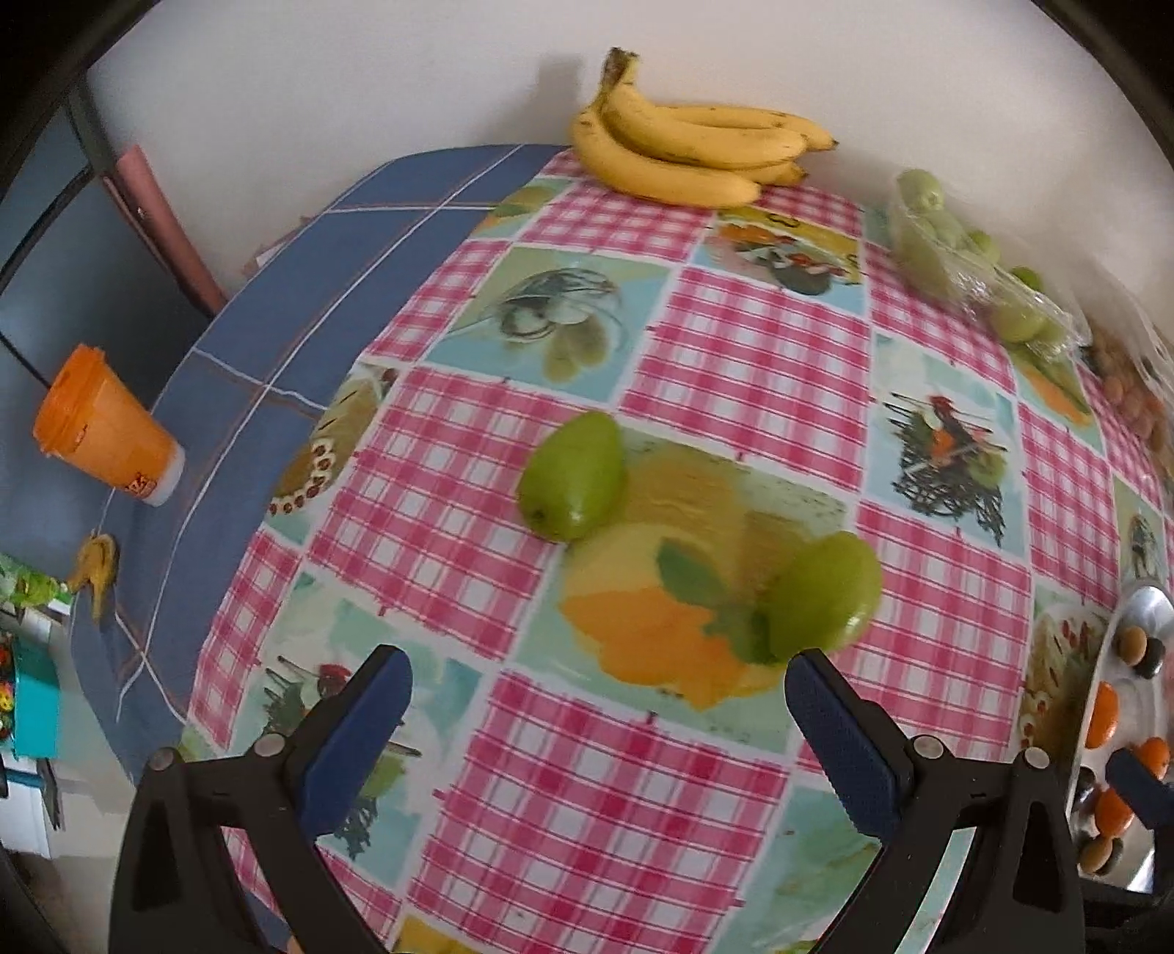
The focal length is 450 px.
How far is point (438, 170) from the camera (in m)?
0.37
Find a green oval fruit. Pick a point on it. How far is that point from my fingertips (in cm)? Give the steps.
Where the fingertips would meet: at (594, 634), depth ≈ 13.1 cm
Green oval fruit: at (572, 478), depth ≈ 16.7 cm
Forward = object depth - fingertip depth = 16.7 - 13.1 = 3.6 cm
Right of the fingertips ≈ -0.8 cm
Down from the fingertips ≈ -4.9 cm
Straight-line distance = sqrt(forward^2 + right^2 + down^2) = sqrt(3.6^2 + (-0.8)^2 + (-4.9)^2) = 6.1 cm
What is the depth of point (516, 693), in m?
0.17
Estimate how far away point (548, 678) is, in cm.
16.9
